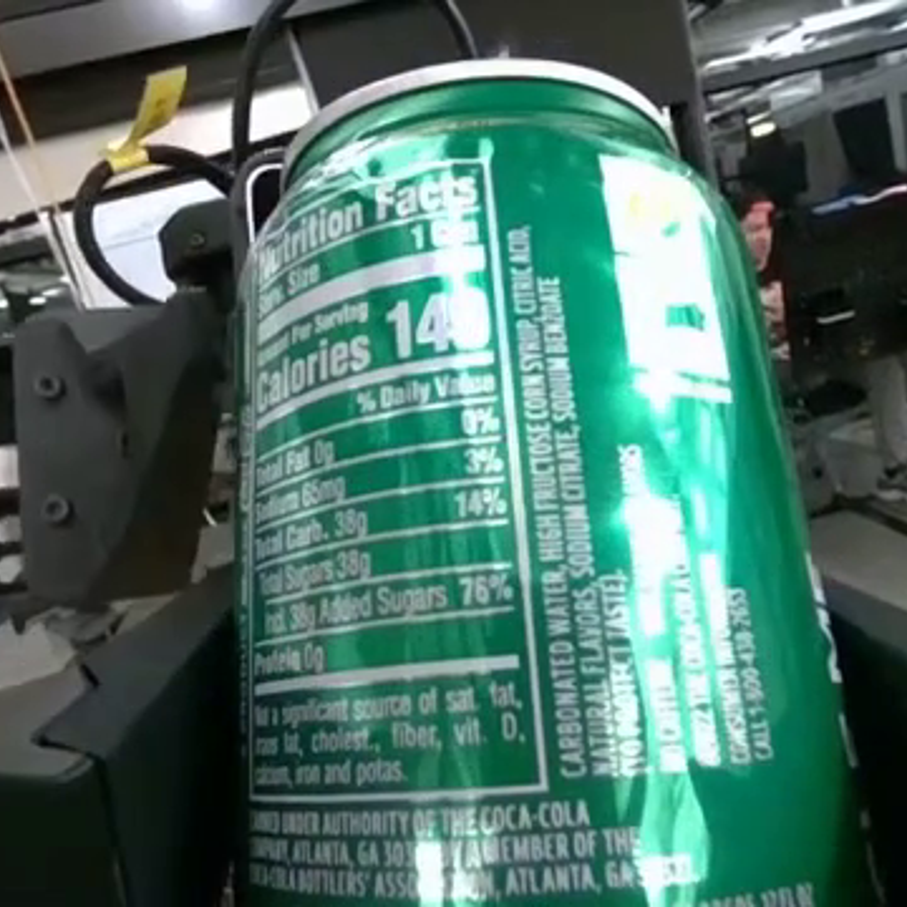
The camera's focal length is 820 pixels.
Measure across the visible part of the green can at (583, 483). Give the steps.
Physical span: about 5.9 cm
Edges: (241, 489), (795, 480)
Span in pixels = sqrt((795 - 241)^2 + (489 - 480)^2) = 554 px
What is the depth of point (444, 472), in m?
0.074
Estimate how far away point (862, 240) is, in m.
2.092
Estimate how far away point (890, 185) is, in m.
2.122
